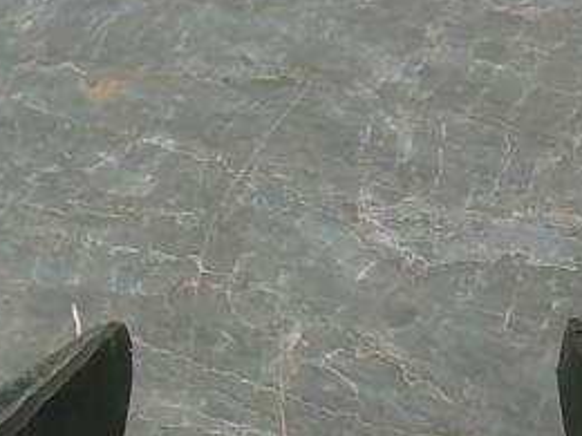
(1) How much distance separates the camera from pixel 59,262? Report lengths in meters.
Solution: Approximately 0.403 meters.
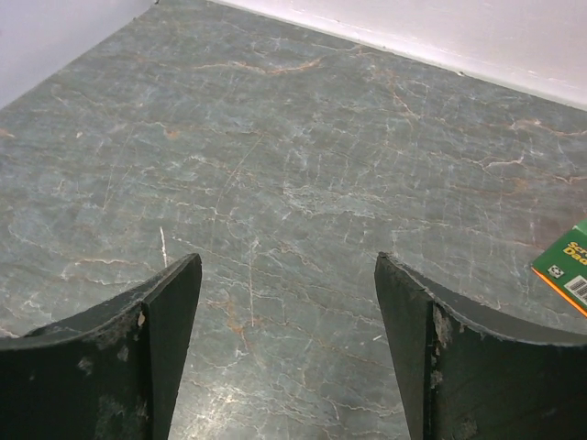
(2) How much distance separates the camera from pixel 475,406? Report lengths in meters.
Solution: Approximately 0.072 meters.
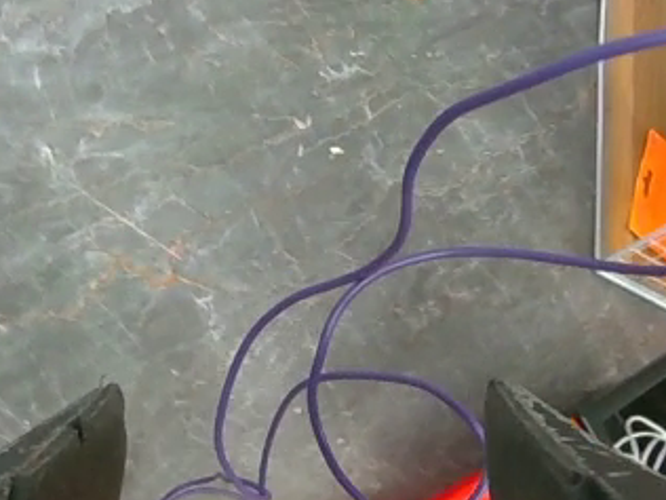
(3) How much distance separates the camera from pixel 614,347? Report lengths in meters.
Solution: Approximately 0.515 meters.
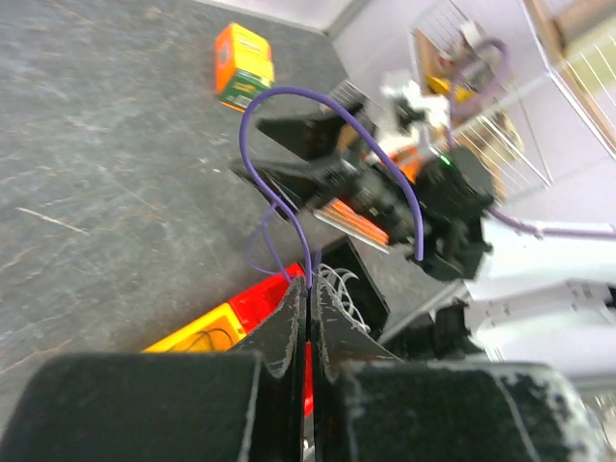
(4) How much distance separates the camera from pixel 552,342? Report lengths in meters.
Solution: Approximately 0.826 meters.
